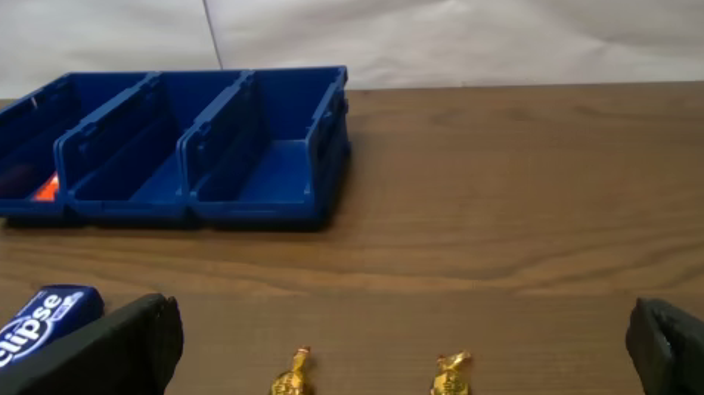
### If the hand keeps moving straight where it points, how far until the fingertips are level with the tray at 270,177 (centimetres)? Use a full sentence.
Depth-wise, along the approach, the tray at 270,177 lies in front of the fingers by 30.9 centimetres.

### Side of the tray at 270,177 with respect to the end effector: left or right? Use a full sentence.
In this image, the tray at 270,177 sits on the gripper's left.

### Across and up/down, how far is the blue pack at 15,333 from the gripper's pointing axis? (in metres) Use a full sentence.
Aligning the claw with the blue pack at 15,333 in the tool frame takes 0.229 metres to the left and 0.150 metres down.

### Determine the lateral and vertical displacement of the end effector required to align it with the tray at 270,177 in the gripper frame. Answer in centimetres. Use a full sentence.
Aligning the claw with the tray at 270,177 in the gripper's own frame takes 13.5 centimetres to the left and 16.0 centimetres down.

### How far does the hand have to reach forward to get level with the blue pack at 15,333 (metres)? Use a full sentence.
Only counting the approach direction, the blue pack at 15,333 is forward of the fingertip plane by 0.116 metres.

